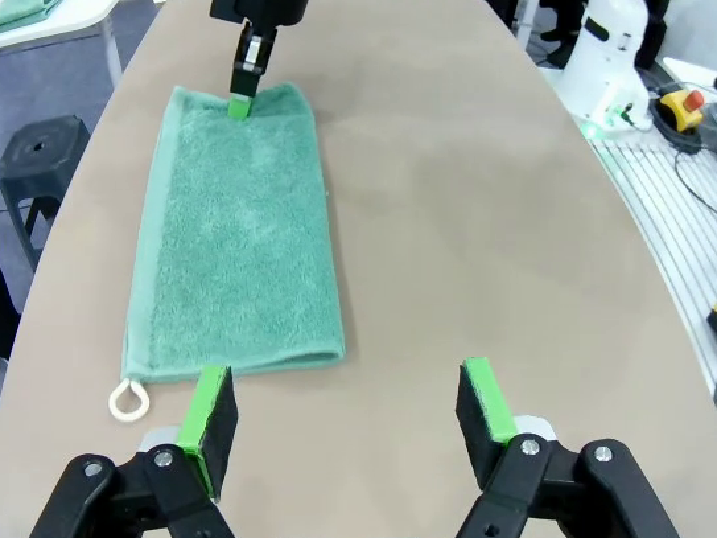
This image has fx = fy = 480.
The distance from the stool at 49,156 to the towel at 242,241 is 111 centimeters.
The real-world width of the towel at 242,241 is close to 17 centimeters.
